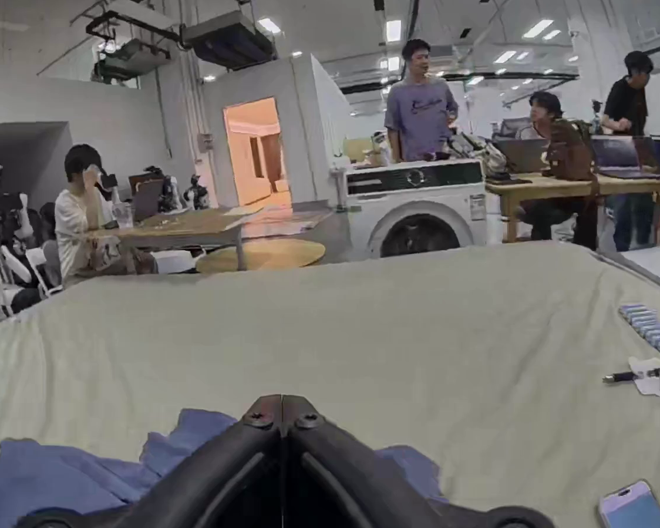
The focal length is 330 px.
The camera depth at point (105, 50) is 13 feet.
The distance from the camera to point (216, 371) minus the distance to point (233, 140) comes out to -19 feet.
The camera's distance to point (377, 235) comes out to 5 feet.
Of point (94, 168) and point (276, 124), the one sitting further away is point (276, 124).
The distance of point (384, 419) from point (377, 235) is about 3 feet.
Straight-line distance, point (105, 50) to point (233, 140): 10 feet.
